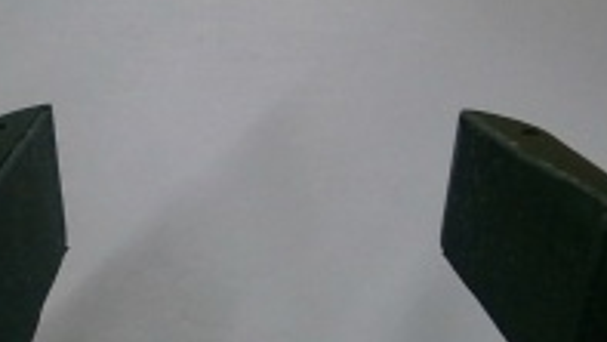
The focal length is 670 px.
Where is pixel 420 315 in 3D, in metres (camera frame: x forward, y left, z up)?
(0.150, -0.025, -0.031)

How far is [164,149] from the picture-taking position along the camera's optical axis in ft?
0.494

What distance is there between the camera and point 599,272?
3.16 inches

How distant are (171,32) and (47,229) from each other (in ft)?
0.278

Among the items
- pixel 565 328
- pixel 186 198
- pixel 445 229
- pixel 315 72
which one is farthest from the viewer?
pixel 315 72

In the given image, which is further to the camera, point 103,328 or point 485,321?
point 485,321

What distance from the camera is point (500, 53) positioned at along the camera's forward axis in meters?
0.192

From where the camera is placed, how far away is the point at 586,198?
0.083m

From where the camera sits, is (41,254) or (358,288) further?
(358,288)

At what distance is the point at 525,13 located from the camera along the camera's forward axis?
0.664 ft

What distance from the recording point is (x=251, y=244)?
0.146m

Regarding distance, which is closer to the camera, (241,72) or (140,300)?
(140,300)

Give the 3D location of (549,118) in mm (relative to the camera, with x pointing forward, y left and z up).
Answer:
(186, -64, 14)

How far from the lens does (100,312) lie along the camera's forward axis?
0.130 m

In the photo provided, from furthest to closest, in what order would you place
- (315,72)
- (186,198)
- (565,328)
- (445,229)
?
1. (315,72)
2. (186,198)
3. (445,229)
4. (565,328)

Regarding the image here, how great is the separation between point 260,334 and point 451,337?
0.138ft

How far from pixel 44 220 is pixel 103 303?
0.146 feet

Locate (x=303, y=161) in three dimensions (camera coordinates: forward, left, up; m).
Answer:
(0.159, 0.001, 0.002)

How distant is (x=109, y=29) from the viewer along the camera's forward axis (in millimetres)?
161

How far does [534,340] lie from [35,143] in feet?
0.233

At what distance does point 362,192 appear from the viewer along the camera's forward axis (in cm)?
15.9

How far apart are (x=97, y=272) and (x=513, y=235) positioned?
81mm

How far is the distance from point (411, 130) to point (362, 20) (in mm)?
35
